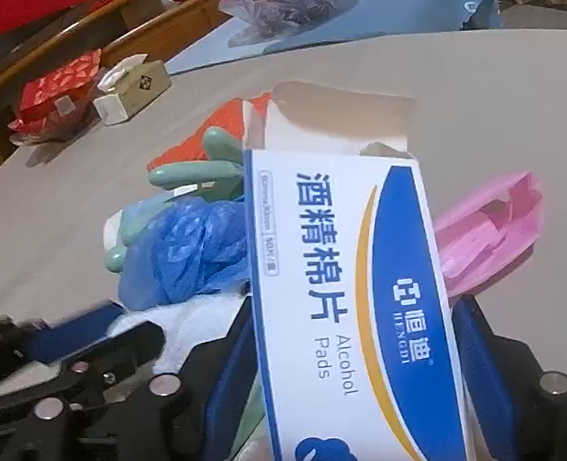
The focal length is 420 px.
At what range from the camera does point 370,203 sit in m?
0.122

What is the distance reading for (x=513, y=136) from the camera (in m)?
0.266

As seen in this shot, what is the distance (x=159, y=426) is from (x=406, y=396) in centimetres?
6.8

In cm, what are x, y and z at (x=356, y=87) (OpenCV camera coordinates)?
(7.4, -14.8, 41.1)

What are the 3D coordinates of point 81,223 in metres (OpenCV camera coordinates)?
(-0.227, -0.003, 0.429)

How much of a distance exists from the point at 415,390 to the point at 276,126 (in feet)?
0.309

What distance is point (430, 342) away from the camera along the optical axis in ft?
0.368

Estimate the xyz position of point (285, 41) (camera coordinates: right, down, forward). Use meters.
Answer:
(-0.005, -0.304, 0.631)

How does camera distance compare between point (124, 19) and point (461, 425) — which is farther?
point (124, 19)

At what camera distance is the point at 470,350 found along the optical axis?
9.7 centimetres

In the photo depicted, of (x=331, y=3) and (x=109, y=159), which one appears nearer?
(x=109, y=159)

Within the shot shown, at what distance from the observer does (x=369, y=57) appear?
1.516 feet

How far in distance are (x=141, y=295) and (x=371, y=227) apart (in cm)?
14.0

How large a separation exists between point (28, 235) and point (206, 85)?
0.347 meters

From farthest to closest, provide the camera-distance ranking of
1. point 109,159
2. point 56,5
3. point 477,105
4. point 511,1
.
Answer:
point 511,1
point 56,5
point 109,159
point 477,105

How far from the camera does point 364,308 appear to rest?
112 mm

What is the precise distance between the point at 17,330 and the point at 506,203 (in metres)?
0.255

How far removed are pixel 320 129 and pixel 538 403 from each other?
0.360 ft

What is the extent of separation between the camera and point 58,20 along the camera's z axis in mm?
1227

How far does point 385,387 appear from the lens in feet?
0.350

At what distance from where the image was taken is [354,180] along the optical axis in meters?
0.123

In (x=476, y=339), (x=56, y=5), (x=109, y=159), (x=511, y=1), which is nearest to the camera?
(x=476, y=339)

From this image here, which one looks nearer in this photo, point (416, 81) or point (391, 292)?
point (391, 292)
